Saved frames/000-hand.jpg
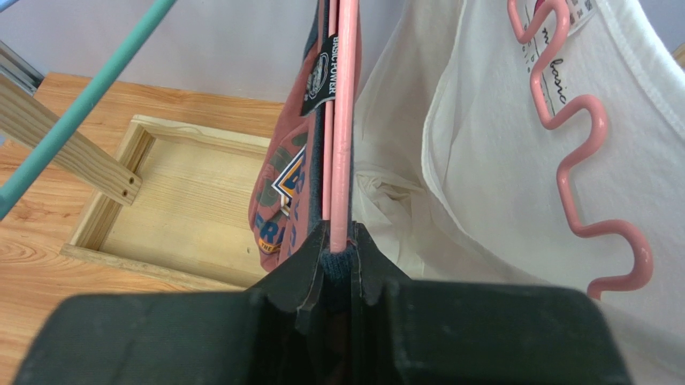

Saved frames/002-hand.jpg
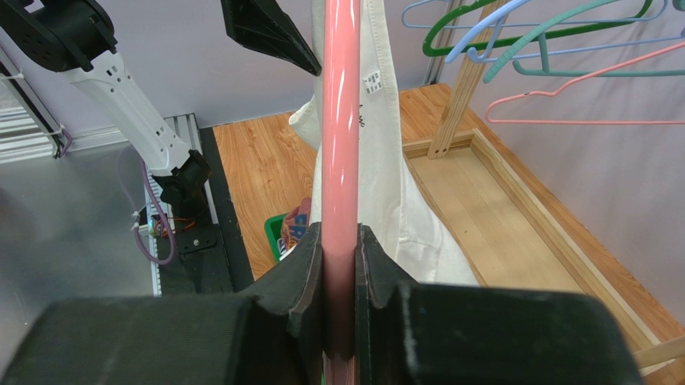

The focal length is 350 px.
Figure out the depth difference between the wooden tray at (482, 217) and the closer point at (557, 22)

39.9 cm

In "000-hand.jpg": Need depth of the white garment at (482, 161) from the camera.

21.9 cm

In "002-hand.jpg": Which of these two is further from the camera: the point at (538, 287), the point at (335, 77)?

The point at (538, 287)

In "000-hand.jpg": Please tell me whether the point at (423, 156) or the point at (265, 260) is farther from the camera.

The point at (265, 260)

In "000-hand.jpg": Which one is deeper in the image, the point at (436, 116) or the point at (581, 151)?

The point at (436, 116)

